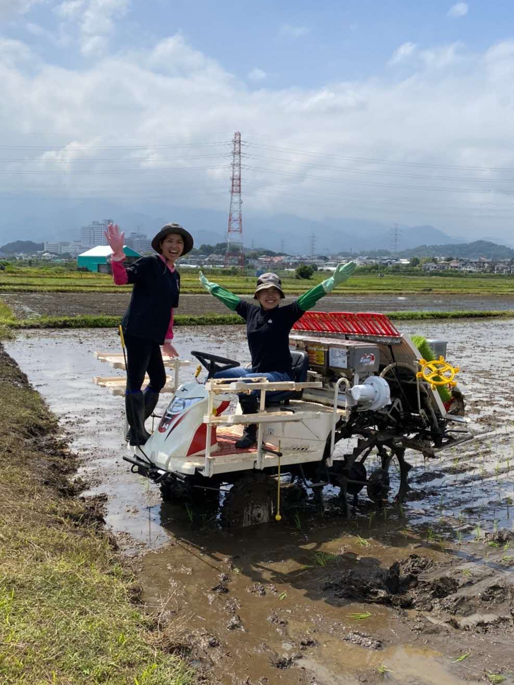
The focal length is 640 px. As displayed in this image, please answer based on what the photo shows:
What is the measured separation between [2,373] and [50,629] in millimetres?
9556

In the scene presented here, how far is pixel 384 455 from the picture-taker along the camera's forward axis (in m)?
7.49

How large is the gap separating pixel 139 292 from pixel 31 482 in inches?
84.6

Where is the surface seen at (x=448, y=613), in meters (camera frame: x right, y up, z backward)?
(1.38, -1.96, -4.63)

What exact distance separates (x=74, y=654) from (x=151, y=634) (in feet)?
1.95

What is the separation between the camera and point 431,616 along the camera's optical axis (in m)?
4.60

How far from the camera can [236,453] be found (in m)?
5.87

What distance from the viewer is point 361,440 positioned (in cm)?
732

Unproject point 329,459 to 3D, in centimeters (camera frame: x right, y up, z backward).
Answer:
(72, -117, -641)

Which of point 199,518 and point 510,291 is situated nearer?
point 199,518

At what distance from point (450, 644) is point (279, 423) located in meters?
2.35

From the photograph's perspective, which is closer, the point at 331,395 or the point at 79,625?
the point at 79,625

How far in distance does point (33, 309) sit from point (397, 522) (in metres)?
23.3

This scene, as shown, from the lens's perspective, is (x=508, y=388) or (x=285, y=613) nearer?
(x=285, y=613)

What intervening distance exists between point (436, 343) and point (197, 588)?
4230 millimetres

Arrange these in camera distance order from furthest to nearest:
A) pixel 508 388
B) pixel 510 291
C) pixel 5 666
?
pixel 510 291, pixel 508 388, pixel 5 666

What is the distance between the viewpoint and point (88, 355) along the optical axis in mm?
16564

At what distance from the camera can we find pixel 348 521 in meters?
6.48

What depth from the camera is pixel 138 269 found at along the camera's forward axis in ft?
18.5

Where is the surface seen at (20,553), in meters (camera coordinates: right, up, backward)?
(-1.58, -1.41, -4.29)

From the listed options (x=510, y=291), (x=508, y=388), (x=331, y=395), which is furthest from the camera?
(x=510, y=291)

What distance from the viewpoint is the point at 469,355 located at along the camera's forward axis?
732 inches

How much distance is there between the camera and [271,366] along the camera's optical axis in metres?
6.21
